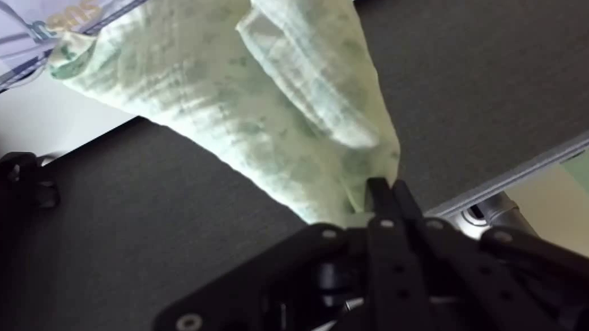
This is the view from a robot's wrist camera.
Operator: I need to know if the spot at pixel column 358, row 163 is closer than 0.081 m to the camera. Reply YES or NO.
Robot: NO
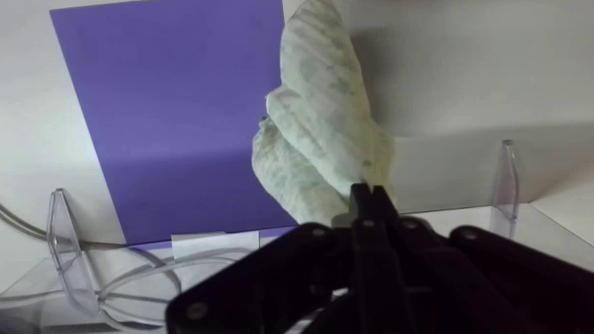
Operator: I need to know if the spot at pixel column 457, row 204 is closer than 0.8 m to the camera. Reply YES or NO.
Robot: YES
